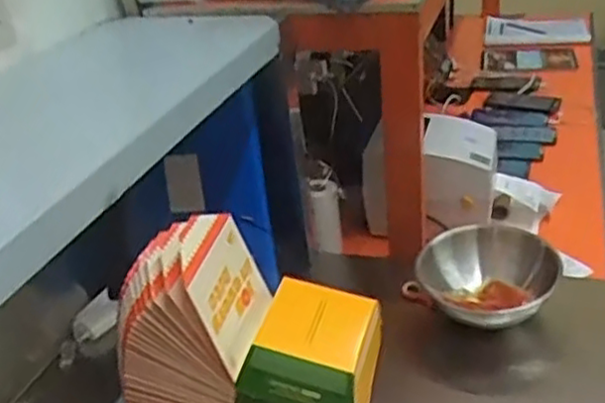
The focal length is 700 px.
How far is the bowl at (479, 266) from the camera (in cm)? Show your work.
Edges: (413, 273), (561, 273)
Real size: about 20.7 cm
Size in pixels = 561 - 413 = 148 px
Distance from the camera = focal length * real size / size in pixels = 700 * 20.7 / 148 = 97.9 cm
